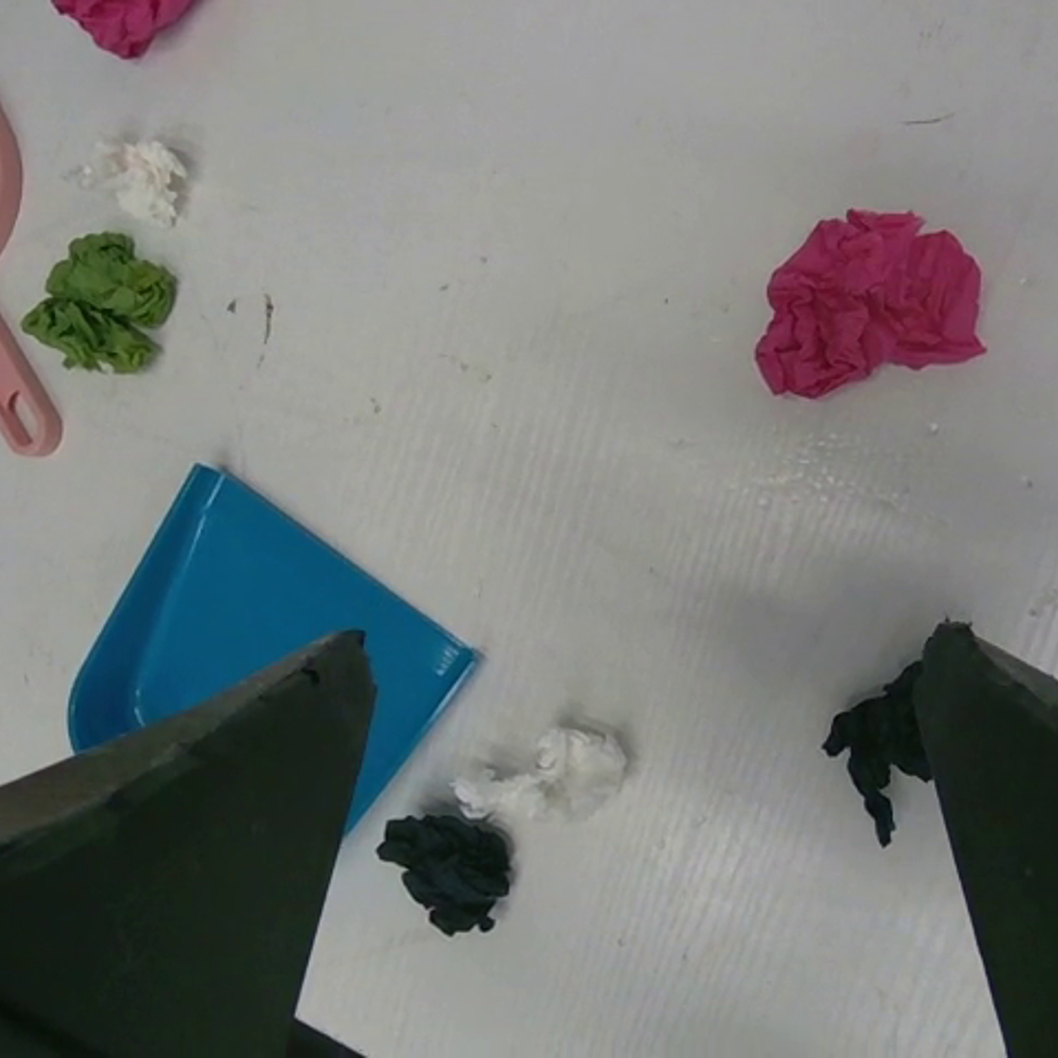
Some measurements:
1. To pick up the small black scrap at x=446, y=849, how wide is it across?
I'd put it at 3.4 cm.
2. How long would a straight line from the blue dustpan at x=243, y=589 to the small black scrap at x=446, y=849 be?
Roughly 12.0 cm.
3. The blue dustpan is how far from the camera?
Roughly 34.0 cm.
